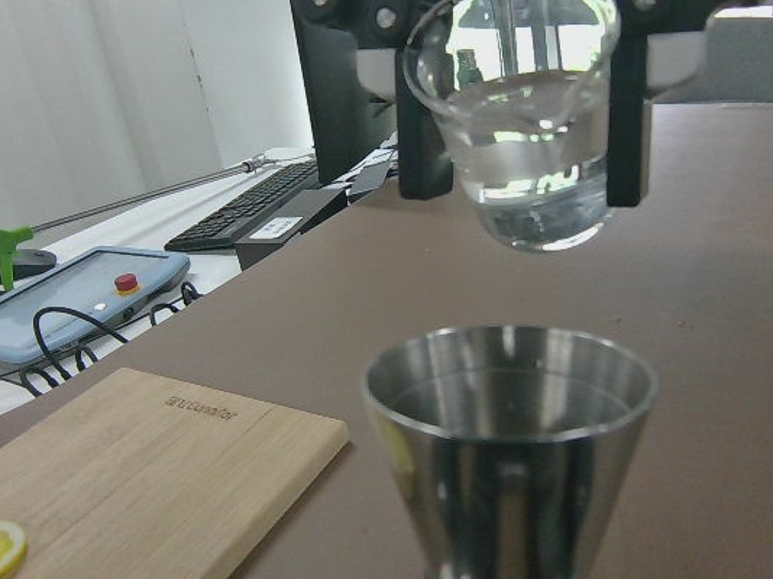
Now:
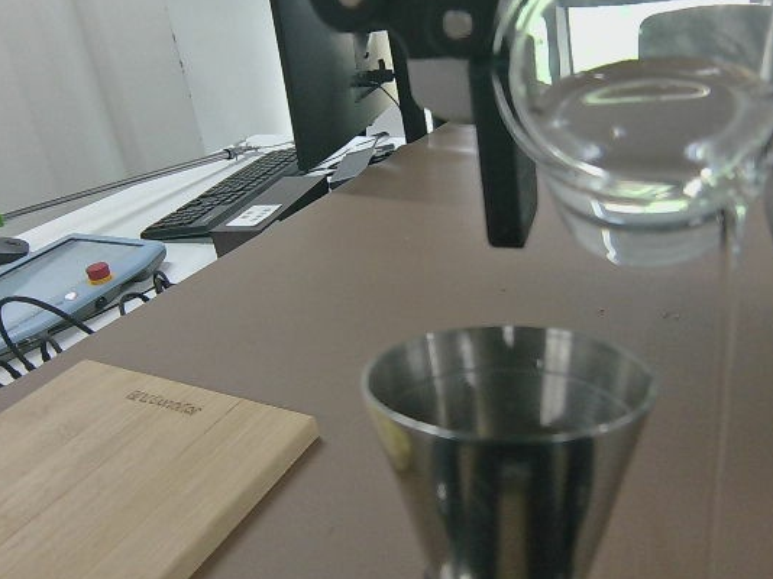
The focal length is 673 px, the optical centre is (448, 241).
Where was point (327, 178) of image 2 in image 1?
[346, 191]
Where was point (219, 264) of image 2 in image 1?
[244, 275]
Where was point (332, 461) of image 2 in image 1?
[363, 463]
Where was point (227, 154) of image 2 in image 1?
[246, 167]
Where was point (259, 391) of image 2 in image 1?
[290, 397]
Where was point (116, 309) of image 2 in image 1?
[147, 319]
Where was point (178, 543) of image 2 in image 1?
[222, 540]
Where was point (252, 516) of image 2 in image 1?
[289, 515]
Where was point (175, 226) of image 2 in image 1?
[199, 238]
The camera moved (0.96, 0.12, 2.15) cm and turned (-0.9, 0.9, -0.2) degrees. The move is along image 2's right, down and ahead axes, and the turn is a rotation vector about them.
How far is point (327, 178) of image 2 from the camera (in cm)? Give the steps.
Same point in image 1: (346, 191)
Lens distortion: small
Corrected for the turn = (346, 191) rotated by (0.9, -0.9, 0.2) degrees = (335, 180)
Parallax in x = 335 - 327 = 8 px, too small to triangulate
Depth by eye: about 117.5 cm
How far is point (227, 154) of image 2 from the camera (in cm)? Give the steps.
Same point in image 1: (246, 167)
Lens distortion: small
Corrected for the turn = (246, 167) rotated by (0.9, -0.9, 0.2) degrees = (234, 155)
Parallax in x = 234 - 227 = 7 px, too small to triangulate
Depth by eye: about 150.9 cm
